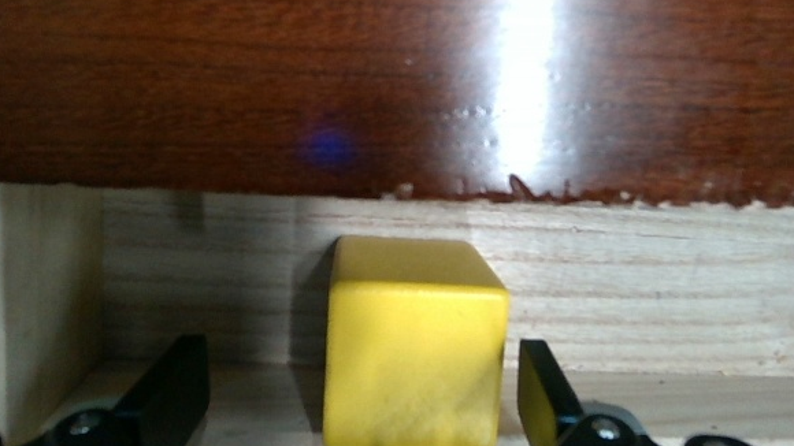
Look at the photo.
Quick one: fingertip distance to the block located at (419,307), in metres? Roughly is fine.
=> 0.03 metres
